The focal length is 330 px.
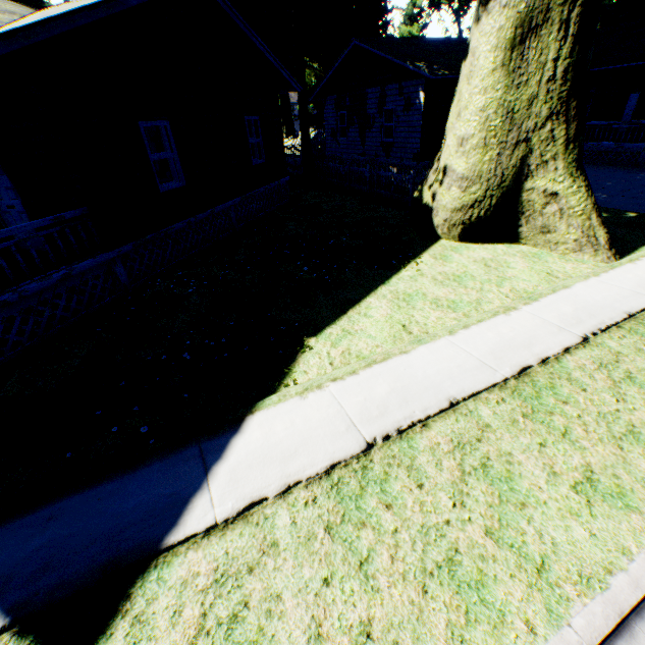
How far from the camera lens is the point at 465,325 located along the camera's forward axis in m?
5.64

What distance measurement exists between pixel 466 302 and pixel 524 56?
587 centimetres

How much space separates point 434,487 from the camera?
3.27 m

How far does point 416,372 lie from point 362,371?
0.78 meters

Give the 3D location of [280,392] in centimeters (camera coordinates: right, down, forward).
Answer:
(-59, 100, 463)

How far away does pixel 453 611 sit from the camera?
2.45 m

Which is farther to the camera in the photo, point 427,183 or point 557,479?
point 427,183

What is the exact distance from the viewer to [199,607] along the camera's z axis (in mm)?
2595

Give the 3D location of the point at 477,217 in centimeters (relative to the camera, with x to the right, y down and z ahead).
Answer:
(419, -283, 880)

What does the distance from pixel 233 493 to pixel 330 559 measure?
3.87 ft

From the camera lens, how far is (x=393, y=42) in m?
17.1

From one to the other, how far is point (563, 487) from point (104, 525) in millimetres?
4523

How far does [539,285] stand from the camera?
6.86 metres

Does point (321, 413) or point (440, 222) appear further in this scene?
point (440, 222)

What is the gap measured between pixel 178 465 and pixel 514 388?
429 cm

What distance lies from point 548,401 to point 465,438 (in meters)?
1.31

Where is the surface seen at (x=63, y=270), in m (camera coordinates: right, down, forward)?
(-5.27, -1.05, 6.67)

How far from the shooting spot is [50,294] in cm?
654

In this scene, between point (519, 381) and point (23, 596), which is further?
point (519, 381)

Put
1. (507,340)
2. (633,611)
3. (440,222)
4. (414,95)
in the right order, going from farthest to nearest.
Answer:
(414,95), (440,222), (507,340), (633,611)

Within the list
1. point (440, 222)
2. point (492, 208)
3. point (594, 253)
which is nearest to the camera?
point (594, 253)

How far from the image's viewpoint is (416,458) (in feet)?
11.7

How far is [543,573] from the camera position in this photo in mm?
2611
